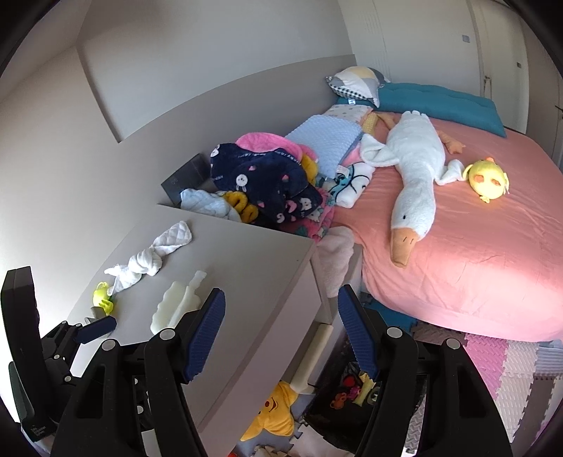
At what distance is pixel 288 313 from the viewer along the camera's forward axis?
0.28 m

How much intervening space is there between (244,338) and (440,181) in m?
0.84

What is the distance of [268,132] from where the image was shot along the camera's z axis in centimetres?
90.3

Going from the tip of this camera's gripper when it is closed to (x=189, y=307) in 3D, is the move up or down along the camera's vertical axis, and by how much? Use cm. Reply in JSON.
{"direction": "down", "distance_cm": 5.7}

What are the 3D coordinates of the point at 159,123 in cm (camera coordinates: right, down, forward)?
(-35.1, -32.5, 48.8)

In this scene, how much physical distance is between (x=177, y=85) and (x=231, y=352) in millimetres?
709

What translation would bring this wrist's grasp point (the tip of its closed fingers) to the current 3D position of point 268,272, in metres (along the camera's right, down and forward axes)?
(-0.018, 0.012, 0.156)

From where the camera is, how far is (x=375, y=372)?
64mm

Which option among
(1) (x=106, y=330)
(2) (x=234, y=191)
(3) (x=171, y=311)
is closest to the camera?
(1) (x=106, y=330)

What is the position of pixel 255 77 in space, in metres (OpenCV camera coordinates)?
(-0.111, -0.681, 0.737)

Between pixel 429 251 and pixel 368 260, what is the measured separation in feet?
0.68

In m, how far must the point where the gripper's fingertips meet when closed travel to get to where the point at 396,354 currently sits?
0.08

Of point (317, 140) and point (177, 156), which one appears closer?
point (177, 156)

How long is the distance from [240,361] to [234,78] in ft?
2.90

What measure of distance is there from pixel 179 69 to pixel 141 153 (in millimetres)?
302

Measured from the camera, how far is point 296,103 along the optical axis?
1024 mm

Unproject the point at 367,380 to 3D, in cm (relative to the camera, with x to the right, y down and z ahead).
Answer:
(34.3, 57.1, 66.6)

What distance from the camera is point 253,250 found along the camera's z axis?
12.61 inches

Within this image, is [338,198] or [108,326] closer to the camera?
[108,326]

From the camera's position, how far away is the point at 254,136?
2.029 feet

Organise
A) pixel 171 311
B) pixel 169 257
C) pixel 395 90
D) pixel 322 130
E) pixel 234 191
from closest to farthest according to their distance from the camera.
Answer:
pixel 171 311
pixel 169 257
pixel 234 191
pixel 322 130
pixel 395 90

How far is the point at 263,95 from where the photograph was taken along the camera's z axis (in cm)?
80.5

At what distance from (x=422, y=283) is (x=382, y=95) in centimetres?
139.2

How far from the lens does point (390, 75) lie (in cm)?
174.2

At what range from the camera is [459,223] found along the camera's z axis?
0.54 metres

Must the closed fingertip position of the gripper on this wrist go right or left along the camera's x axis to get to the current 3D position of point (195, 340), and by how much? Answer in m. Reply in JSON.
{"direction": "left", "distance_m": 0.037}

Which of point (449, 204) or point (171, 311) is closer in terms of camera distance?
point (171, 311)
